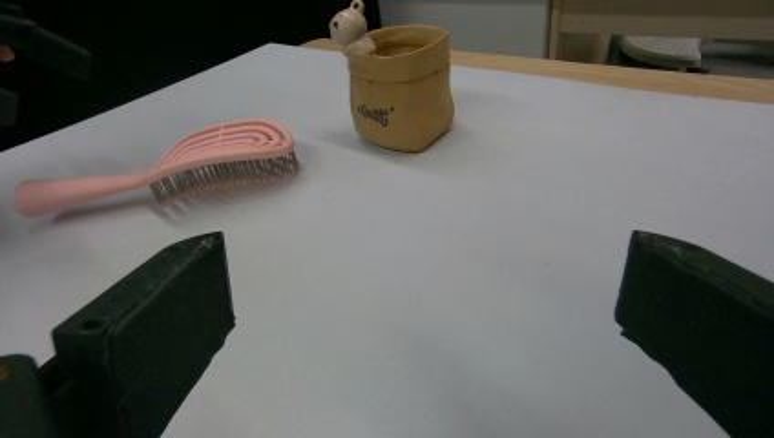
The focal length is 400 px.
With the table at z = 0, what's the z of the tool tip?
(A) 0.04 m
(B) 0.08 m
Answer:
(B) 0.08 m
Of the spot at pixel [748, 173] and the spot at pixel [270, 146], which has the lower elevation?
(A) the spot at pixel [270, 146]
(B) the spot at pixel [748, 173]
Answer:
(B) the spot at pixel [748, 173]
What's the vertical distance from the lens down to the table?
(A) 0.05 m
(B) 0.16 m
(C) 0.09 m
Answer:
(B) 0.16 m
